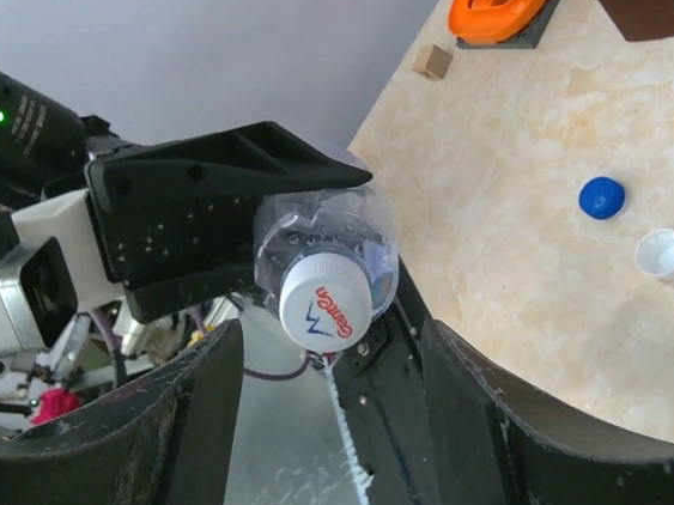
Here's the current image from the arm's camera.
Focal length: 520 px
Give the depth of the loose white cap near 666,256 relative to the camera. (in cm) approximately 32.7 centimeters
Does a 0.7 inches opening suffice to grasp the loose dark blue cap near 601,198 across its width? nope
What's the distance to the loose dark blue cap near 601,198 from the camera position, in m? approximately 0.370 meters
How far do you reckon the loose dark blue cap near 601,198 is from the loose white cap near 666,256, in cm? approximately 6.4 centimeters
